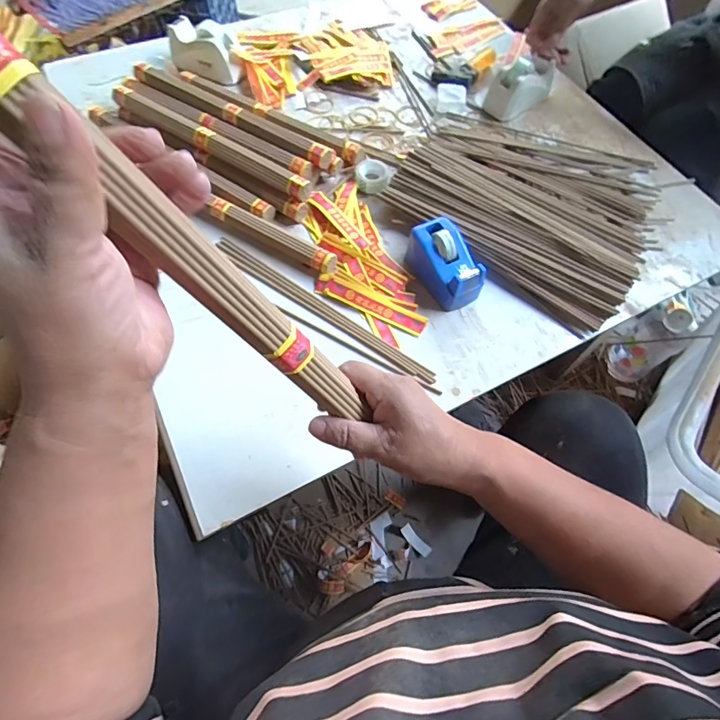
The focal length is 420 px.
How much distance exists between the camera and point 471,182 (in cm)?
55.2

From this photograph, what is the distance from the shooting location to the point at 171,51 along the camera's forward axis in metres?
0.658

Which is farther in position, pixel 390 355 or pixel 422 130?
pixel 422 130

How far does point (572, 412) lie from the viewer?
43.7 cm

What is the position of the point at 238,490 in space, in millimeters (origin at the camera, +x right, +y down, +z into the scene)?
(-116, 125, 401)

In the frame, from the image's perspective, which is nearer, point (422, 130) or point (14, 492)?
point (14, 492)

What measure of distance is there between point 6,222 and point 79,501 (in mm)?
113

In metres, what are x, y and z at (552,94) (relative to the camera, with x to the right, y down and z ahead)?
(0.321, -0.442, 0.698)

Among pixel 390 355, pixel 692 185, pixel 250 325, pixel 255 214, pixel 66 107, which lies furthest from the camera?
pixel 692 185

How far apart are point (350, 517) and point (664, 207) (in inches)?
27.86

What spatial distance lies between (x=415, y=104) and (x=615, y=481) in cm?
60.8

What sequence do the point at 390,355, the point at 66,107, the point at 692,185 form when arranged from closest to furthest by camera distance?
the point at 66,107
the point at 390,355
the point at 692,185

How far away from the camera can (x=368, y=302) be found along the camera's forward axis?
49.2 cm

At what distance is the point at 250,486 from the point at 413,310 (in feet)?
0.855

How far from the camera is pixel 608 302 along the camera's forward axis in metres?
0.483

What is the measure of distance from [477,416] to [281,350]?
667 millimetres

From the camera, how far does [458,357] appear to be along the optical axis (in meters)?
0.469

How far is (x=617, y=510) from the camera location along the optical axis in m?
0.277

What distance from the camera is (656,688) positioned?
166 millimetres

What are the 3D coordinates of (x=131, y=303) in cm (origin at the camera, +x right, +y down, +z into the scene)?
(-9.5, -2.4, 17.5)

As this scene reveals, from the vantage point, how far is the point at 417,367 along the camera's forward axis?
0.462 m

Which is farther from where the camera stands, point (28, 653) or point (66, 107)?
point (28, 653)

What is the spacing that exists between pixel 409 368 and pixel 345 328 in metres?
0.088
